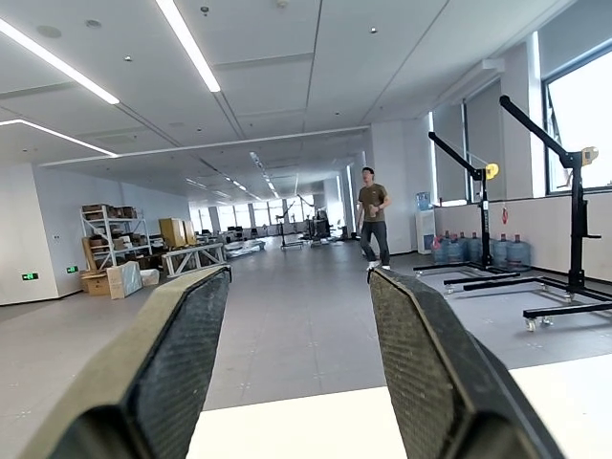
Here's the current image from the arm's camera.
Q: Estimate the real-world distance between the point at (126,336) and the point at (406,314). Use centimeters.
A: 6.3 centimetres.
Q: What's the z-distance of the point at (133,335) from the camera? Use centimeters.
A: 6.1 centimetres.
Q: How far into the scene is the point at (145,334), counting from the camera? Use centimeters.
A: 6.1 centimetres.
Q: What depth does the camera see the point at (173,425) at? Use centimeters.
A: 6.6 centimetres.
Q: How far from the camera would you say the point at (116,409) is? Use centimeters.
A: 5.5 centimetres.
